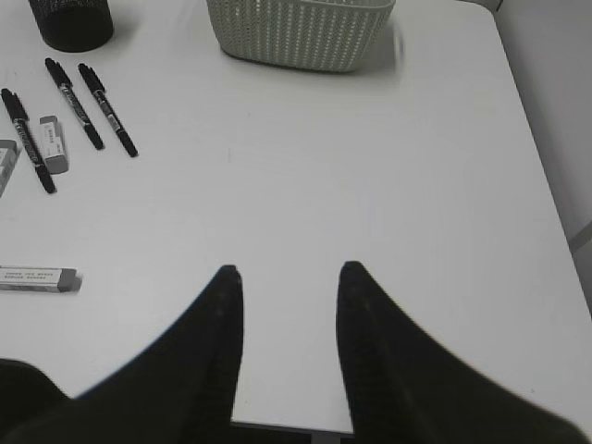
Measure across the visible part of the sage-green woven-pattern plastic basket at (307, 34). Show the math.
Real span ≈ 17.0 cm
Opposite edges: (215, 36), (377, 36)
Span in pixels = 377 − 215 = 162 px
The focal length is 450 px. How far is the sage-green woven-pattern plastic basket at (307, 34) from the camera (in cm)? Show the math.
Depth = focal length × real span / span in pixels = 450 × 17.0 / 162 = 47.2 cm
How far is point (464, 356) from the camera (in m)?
0.33
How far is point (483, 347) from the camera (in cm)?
34.0
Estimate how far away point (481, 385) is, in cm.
6.8
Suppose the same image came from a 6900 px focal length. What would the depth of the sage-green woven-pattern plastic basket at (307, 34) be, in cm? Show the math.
Depth = focal length × real span / span in pixels = 6900 × 17.0 / 162 = 724.1 cm
